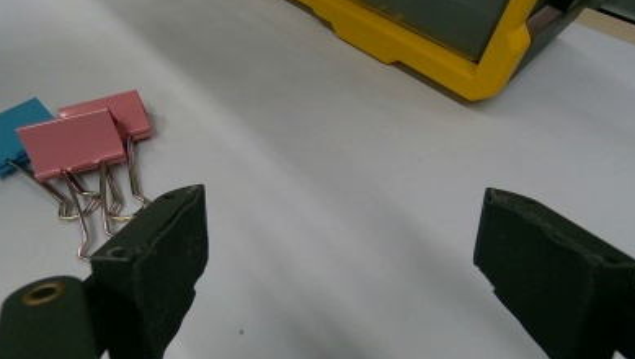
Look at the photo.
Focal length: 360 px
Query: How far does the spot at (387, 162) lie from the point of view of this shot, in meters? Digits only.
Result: 0.203
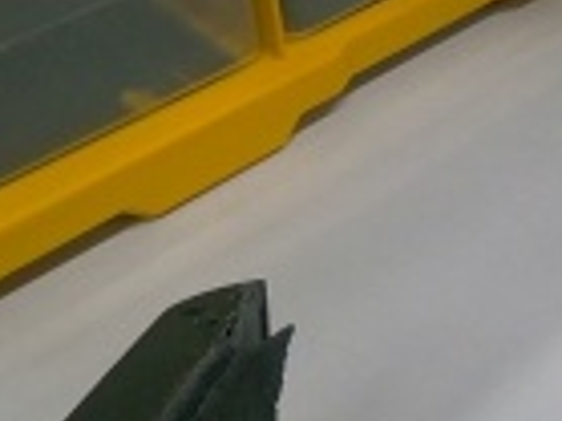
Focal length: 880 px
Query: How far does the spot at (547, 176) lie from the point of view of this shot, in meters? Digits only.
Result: 0.270
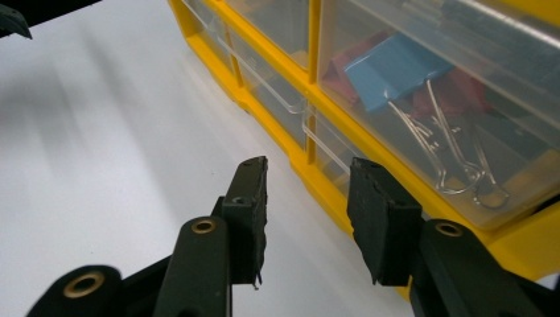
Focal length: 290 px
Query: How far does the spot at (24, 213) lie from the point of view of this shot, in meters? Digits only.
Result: 0.280
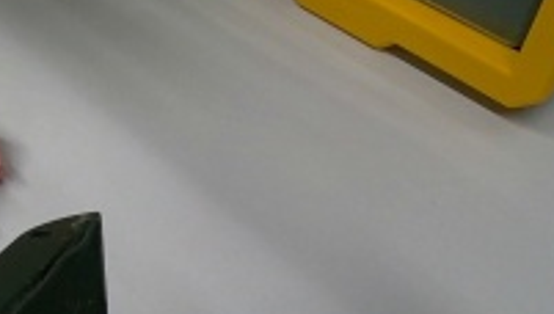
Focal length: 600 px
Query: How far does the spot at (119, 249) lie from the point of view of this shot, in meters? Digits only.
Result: 0.200
